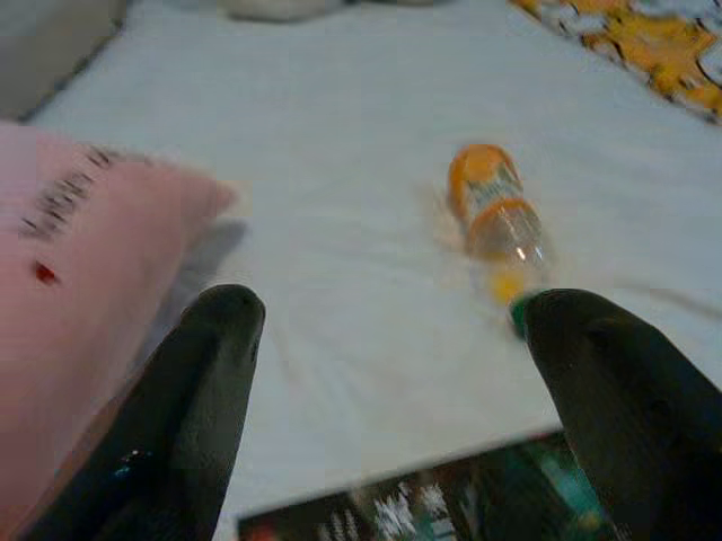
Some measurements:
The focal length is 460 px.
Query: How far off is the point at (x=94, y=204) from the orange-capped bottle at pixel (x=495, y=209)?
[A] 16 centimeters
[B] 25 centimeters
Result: B
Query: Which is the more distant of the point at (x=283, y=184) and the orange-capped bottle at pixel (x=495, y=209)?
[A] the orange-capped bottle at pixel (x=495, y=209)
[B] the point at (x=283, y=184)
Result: B
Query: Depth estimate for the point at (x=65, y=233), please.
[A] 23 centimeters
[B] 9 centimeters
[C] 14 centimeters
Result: A
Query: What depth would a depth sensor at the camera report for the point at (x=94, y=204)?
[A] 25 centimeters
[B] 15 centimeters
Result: A
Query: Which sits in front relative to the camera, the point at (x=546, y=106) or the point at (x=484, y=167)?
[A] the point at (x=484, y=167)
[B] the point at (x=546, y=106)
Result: A
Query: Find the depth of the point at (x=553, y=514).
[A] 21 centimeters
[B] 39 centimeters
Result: A
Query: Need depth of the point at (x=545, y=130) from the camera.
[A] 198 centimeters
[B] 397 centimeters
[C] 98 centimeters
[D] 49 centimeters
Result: D
